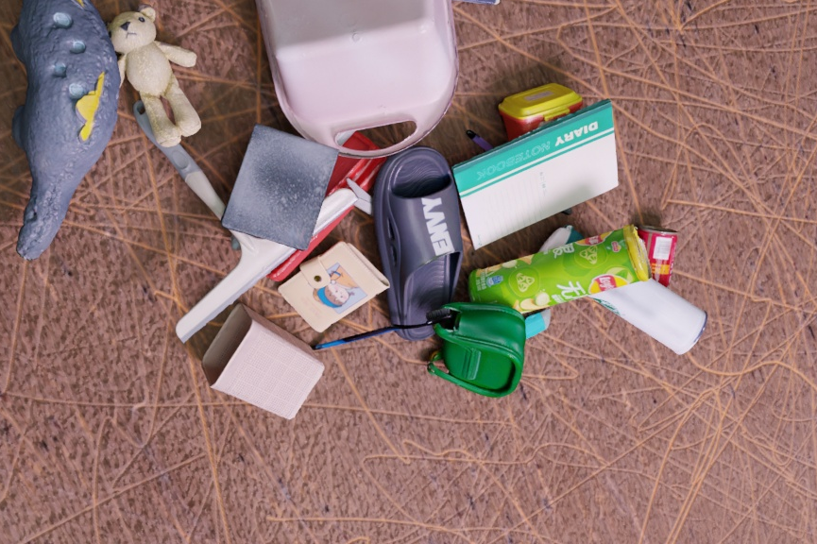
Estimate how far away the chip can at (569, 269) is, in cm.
107.5
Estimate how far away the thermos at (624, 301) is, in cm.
113.2
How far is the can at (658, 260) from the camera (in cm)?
118.6
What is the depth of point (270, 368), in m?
0.980
